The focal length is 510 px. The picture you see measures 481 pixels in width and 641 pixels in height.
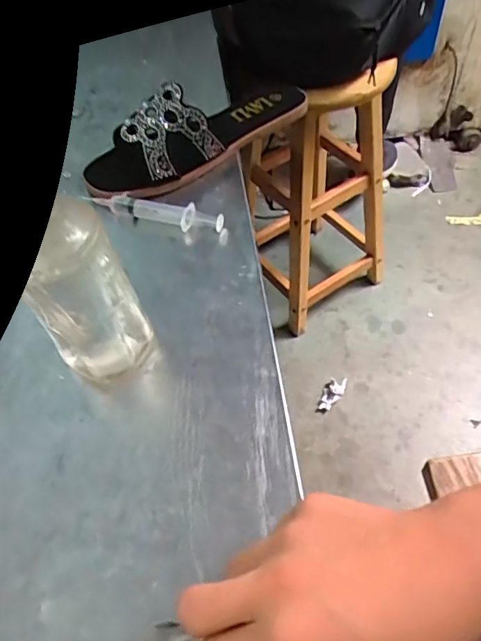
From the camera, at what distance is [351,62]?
0.812m

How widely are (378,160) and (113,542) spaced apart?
3.085 ft

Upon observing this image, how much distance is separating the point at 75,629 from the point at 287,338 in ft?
3.378

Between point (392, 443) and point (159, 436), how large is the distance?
0.869 metres

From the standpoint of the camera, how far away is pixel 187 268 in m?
0.443

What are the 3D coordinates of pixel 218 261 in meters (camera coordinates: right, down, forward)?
(-0.019, -0.052, 0.453)

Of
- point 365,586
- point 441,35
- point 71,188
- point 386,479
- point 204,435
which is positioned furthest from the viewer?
point 441,35

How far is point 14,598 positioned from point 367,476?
0.890 meters

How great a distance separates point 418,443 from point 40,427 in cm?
93.0

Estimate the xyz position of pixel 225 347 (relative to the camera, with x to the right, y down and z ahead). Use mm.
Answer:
(-12, 21, 397)

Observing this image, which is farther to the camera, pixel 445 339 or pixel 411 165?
pixel 411 165

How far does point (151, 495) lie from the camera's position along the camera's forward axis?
336 mm

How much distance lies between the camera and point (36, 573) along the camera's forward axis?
30.9 cm

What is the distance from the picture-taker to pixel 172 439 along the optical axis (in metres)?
0.357

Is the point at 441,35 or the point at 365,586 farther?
the point at 441,35

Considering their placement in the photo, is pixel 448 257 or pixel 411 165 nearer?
pixel 448 257

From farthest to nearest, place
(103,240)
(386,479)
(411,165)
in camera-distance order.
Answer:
(411,165) → (386,479) → (103,240)

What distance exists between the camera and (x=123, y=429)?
36.5 cm

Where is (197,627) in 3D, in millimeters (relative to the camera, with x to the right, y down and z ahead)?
(-20, 147, 245)

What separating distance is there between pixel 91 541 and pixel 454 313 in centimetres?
115.8

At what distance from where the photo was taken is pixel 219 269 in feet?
1.462

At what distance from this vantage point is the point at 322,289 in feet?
4.022

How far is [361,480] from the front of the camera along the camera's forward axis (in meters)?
1.076
